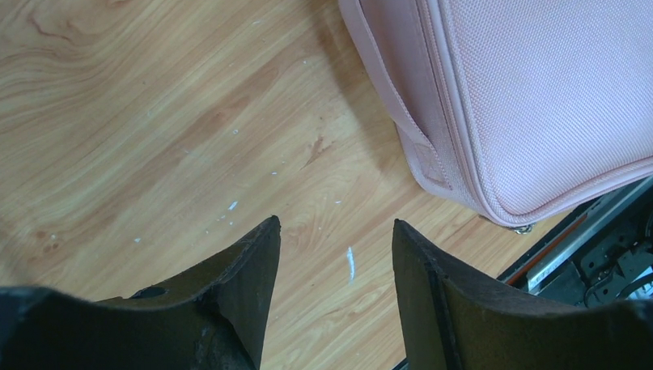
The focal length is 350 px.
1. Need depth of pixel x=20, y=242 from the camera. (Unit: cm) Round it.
24
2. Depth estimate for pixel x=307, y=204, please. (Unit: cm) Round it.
27
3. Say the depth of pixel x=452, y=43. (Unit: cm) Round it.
16
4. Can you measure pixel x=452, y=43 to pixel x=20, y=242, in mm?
293
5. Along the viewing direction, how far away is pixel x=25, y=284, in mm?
243
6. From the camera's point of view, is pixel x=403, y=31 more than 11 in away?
No
